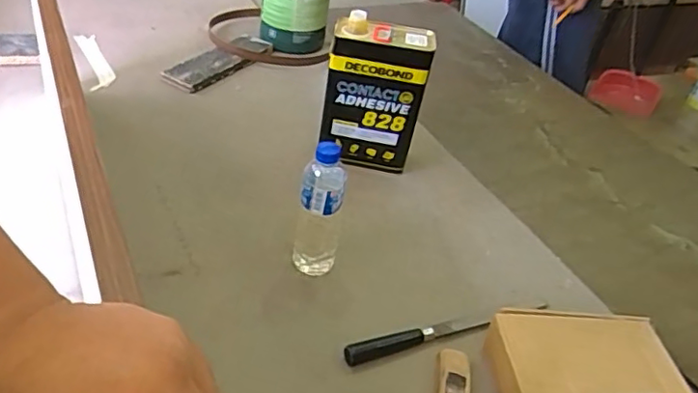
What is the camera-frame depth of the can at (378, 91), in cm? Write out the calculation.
Edge pixels: (391, 23), (353, 165)
Actual span across the line of sight ≈ 25.8 cm
Span in pixels = √((391 − 353)² + (165 − 23)²) = 147 px
Focal length ≈ 580 px
Depth = focal length × actual span ÷ span in pixels = 580 × 25.8 ÷ 147 = 101.8 cm
